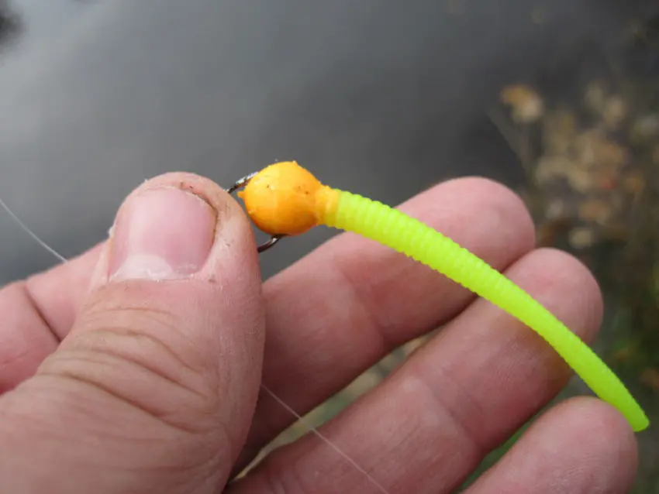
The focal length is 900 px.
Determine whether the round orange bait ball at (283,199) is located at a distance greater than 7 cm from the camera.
Yes.
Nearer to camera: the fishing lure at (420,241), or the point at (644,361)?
Closer: the fishing lure at (420,241)
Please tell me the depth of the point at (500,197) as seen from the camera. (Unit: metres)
I'd say 0.164 m.
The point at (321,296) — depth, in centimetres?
Estimated at 15.5 cm.
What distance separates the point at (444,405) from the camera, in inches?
About 5.9 in from the camera.
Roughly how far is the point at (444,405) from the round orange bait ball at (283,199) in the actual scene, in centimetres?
approx 4.8 cm
